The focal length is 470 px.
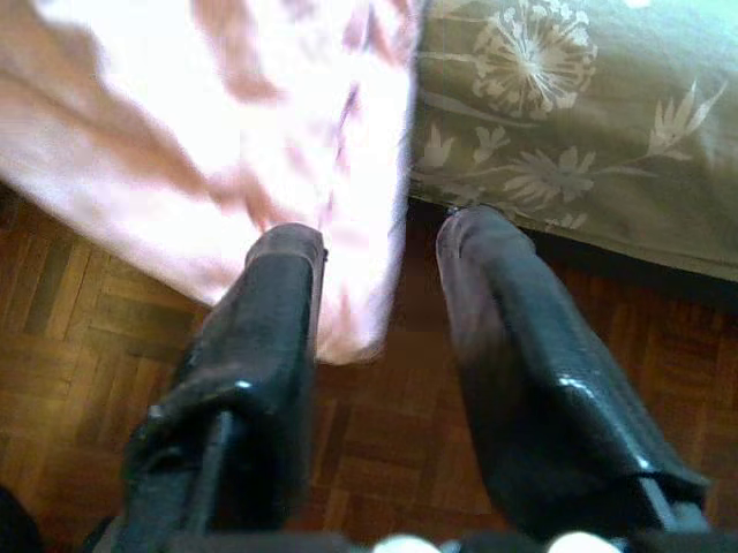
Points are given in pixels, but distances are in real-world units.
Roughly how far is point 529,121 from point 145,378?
0.592 m

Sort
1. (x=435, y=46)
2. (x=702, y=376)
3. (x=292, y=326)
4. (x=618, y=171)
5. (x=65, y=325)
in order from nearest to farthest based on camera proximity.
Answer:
(x=292, y=326) → (x=435, y=46) → (x=618, y=171) → (x=65, y=325) → (x=702, y=376)

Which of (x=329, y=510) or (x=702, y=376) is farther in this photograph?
(x=702, y=376)

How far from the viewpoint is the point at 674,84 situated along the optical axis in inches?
14.21

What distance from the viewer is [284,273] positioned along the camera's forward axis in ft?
0.231

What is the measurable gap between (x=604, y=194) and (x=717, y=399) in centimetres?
65.0

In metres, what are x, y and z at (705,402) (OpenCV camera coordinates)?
(0.631, 0.241, 0.844)

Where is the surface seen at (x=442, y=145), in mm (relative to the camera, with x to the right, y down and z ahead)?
(71, -117, 423)

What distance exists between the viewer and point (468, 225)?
8.8 cm

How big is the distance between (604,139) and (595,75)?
0.199 ft

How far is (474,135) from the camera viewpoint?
405 millimetres

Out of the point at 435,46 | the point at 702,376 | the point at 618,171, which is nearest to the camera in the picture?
the point at 435,46

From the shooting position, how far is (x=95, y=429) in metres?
0.636

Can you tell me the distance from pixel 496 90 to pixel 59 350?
0.643 m

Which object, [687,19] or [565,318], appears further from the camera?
[687,19]

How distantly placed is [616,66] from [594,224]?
8.30 inches

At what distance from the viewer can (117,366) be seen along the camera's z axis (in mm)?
648

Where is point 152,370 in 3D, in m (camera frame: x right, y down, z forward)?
(-0.301, 0.139, 0.656)

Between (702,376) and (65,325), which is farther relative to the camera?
(702,376)

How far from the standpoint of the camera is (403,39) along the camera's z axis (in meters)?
0.310

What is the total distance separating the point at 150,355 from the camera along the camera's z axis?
657 mm

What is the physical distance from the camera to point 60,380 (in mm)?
633

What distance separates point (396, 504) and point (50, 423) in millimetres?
502
